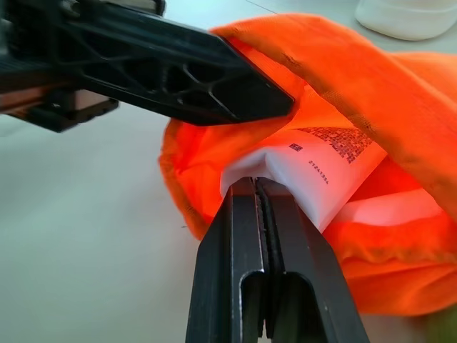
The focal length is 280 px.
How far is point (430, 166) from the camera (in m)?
0.072
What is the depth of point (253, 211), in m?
0.069
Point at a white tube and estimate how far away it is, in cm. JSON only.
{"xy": [323, 163], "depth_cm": 9.6}
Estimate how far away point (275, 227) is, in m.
0.064
